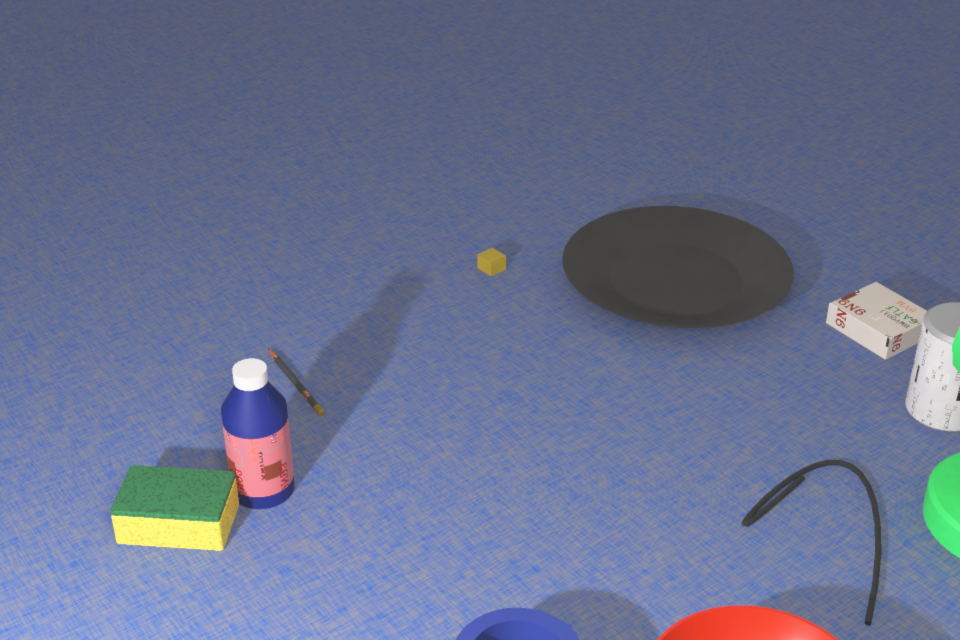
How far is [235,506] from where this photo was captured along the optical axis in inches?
49.99

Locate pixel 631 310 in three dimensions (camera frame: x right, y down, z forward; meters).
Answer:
(0.167, -0.010, 1.533)

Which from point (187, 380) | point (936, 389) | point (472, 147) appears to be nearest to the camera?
point (936, 389)

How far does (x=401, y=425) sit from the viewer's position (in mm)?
1383

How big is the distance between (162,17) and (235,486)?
1.21 meters

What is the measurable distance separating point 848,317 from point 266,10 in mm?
1184

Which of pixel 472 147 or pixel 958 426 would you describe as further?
pixel 472 147

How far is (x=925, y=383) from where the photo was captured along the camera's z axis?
4.455 ft

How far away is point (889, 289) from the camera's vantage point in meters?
1.54

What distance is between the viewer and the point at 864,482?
51.44 inches

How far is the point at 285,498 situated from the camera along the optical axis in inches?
50.74

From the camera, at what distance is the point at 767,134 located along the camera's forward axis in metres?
1.91

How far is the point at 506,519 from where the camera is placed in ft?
4.17

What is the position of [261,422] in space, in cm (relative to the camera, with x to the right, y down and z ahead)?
(-19.3, 9.0, 122.8)

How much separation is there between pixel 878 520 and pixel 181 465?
652mm

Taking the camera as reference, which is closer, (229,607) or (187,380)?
(229,607)

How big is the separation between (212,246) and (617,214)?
48.7 cm
